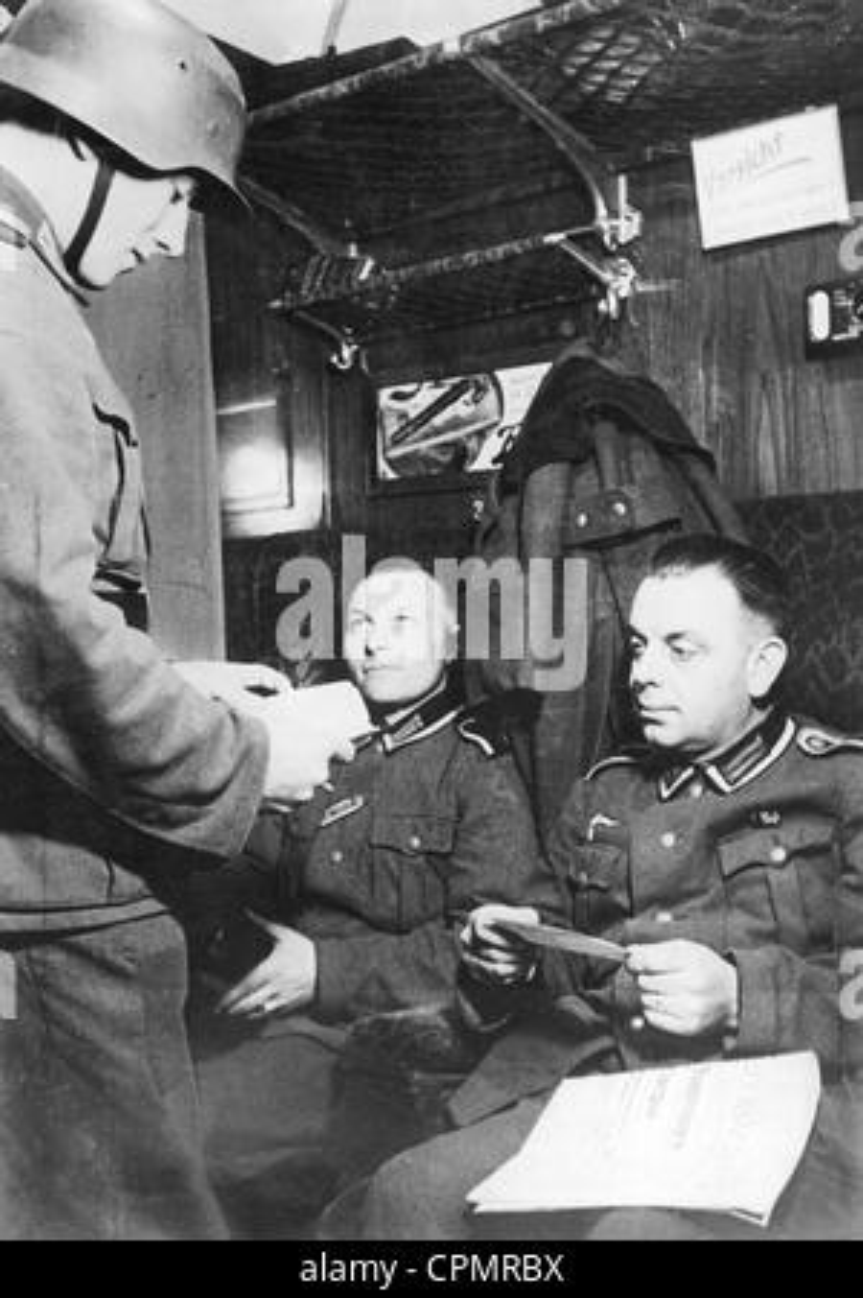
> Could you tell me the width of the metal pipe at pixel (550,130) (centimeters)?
I'd put it at 2.5 cm.
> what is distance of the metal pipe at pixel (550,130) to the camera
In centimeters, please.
219.0 cm from the camera.
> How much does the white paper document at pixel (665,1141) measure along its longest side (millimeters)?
It measures roughly 357 mm.
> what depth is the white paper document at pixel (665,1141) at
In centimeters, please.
I'd say 201.1 cm.
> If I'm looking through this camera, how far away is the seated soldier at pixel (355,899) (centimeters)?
Looks like 225.2 cm.
